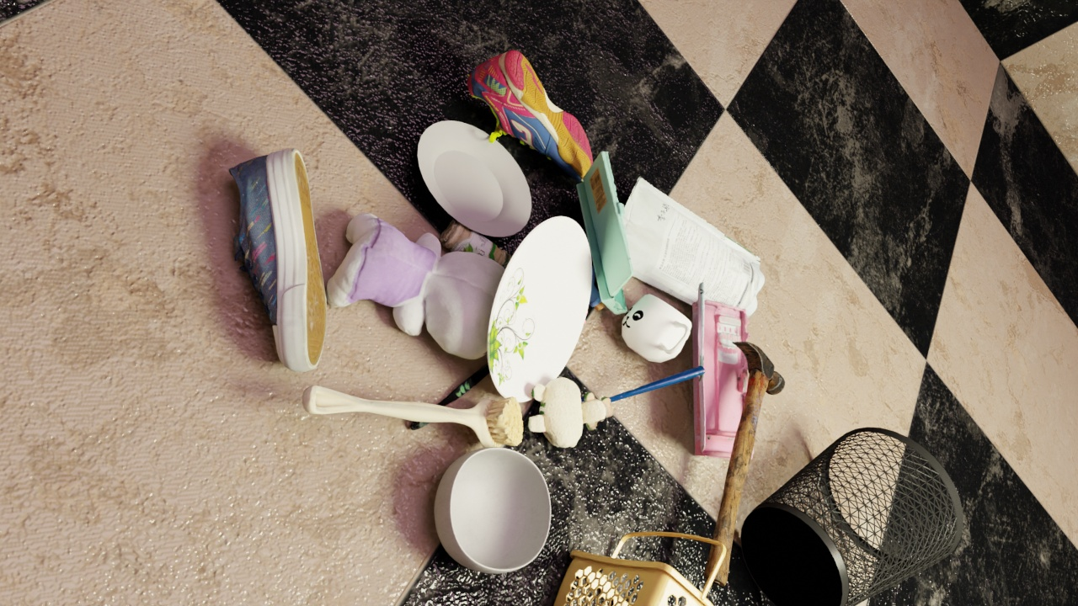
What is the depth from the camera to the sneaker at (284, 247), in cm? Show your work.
Opposite edges: (266, 154), (299, 372)
Real size across the line of sight ≈ 22.7 cm
Size in pixels = √((299 - 266)² + (372 - 154)²) = 220 px
Focal length ≈ 770 px
Distance from the camera = focal length × real size / size in pixels = 770 × 22.7 / 220 = 79.5 cm
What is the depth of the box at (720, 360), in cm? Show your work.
Opposite edges: (701, 283), (703, 456)
Real size across the line of sight ≈ 24.8 cm
Size in pixels = √((703 - 701)² + (456 - 283)²) = 173 px
Distance from the camera = focal length × real size / size in pixels = 770 × 24.8 / 173 = 110.4 cm
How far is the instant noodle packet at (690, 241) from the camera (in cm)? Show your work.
Opposite edges: (622, 214), (757, 306)
Real size across the line of sight ≈ 25.2 cm
Size in pixels = √((757 - 622)² + (306 - 214)²) = 163 px
Distance from the camera = focal length × real size / size in pixels = 770 × 25.2 / 163 = 119.0 cm
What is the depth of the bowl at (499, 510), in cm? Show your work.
Opposite edges: (492, 447), (492, 573)
Real size across the line of sight ≈ 13.9 cm
Size in pixels = 573 - 447 = 126 px
Distance from the camera = focal length × real size / size in pixels = 770 × 13.9 / 126 = 84.9 cm
